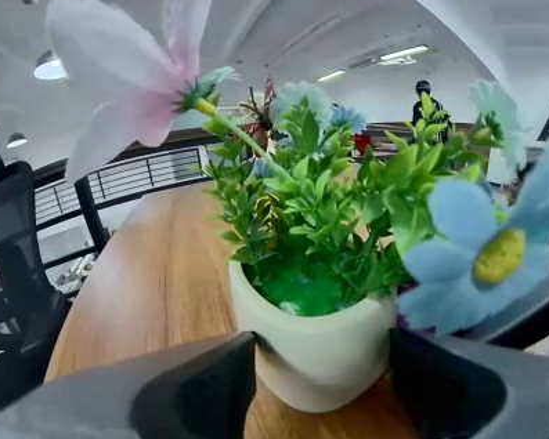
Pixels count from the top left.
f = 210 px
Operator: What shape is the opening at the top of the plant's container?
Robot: The opening looks round.
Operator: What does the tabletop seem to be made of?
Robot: It seems to be made of wood, or something with a wood-grain finish.
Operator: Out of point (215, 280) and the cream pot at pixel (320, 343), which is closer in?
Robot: the cream pot at pixel (320, 343)
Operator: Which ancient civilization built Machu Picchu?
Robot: Machu Picchu was built by the Inca, though their empire dates to the 15th century rather than to ancient times.
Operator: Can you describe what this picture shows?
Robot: A gripper is positioned around a potted artificial plant with green leaves and pink and blue flowers, on a wooden table in a bright indoor space with a railing and ceiling lights.
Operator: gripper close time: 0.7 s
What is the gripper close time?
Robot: The gripper close time is 0.7 s.
